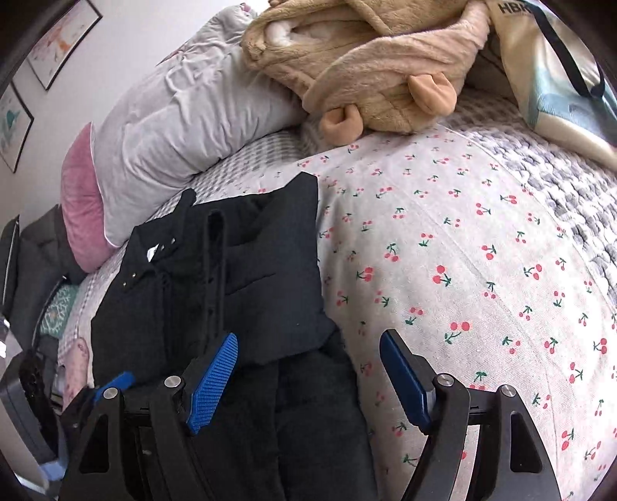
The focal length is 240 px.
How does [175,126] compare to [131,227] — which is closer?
[175,126]

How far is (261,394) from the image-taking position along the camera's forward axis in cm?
18.4

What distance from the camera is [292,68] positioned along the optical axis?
37.2 centimetres

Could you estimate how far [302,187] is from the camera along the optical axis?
274 mm

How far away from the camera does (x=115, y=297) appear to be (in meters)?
0.382

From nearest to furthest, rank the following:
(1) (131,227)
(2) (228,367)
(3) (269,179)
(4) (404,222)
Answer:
(2) (228,367), (4) (404,222), (3) (269,179), (1) (131,227)

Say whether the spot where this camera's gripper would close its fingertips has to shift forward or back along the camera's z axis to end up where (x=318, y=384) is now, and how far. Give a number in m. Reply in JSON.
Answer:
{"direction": "forward", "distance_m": 0.044}

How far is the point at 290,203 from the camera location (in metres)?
0.261

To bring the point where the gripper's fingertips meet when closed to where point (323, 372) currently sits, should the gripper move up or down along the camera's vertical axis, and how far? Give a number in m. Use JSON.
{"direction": "down", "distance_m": 0.046}

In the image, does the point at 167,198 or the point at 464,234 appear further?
the point at 167,198

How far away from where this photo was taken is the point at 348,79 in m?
0.239

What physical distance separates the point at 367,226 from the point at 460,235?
0.284 ft

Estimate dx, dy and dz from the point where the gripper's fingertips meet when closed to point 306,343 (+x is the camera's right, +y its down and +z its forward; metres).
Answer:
(-0.004, 0.025, 0.062)

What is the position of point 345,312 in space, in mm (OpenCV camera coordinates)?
(32, 38, 207)

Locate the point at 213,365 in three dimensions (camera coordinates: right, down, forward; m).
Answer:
(-0.040, 0.039, 0.087)

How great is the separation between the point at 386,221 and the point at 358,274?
0.055m

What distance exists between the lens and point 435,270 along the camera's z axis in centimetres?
15.5

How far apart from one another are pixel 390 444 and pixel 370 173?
0.264 meters

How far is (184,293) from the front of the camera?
301 millimetres

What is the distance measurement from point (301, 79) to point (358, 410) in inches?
22.21

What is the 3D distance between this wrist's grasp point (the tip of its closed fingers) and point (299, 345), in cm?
6.7

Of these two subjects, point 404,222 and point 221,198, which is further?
point 221,198

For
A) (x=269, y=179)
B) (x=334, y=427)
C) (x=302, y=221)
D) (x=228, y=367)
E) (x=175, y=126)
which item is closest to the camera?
(x=228, y=367)

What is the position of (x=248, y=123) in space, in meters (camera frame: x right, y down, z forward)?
(-0.154, -0.367, 0.507)

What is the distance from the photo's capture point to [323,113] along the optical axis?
1.056ft

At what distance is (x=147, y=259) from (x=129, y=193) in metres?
0.343

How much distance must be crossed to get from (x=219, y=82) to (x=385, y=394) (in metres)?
0.711
